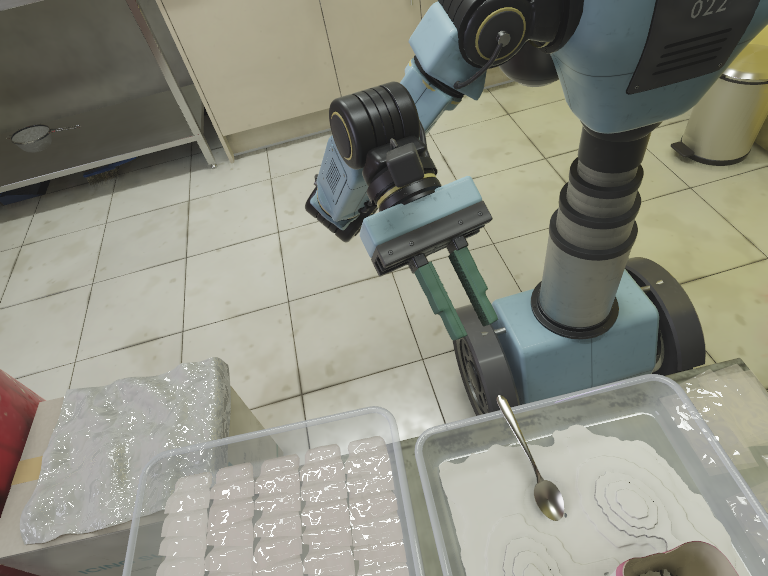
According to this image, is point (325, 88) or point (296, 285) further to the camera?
point (325, 88)

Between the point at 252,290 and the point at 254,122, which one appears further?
the point at 254,122

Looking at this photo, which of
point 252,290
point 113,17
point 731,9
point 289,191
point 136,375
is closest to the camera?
point 731,9

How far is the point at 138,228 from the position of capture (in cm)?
222.1

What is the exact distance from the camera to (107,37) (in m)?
2.433

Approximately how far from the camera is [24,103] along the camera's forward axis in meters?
2.560

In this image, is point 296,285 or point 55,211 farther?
point 55,211

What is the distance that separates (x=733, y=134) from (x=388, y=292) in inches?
56.04

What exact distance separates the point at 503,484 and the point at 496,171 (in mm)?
1718

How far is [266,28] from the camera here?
2044 millimetres

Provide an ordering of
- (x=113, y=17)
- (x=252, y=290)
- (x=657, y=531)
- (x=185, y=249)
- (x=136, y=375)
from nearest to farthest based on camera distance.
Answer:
1. (x=657, y=531)
2. (x=136, y=375)
3. (x=252, y=290)
4. (x=185, y=249)
5. (x=113, y=17)

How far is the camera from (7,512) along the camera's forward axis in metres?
0.892

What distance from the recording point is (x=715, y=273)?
1600mm

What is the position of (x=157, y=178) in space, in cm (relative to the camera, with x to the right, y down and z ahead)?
(-115.4, -55.8, 246.8)

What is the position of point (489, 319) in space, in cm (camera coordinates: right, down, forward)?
(9.6, 2.9, 44.0)

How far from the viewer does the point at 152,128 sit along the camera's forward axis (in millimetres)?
2398

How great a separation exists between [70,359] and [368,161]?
5.857 feet

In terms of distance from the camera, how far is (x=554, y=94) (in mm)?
2427

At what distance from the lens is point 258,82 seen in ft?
7.207

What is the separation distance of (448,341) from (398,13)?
1.489 m

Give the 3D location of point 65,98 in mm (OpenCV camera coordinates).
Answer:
(-1703, -1013, 2590)

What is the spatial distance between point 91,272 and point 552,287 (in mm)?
1910

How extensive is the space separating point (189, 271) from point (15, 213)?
1.209 metres
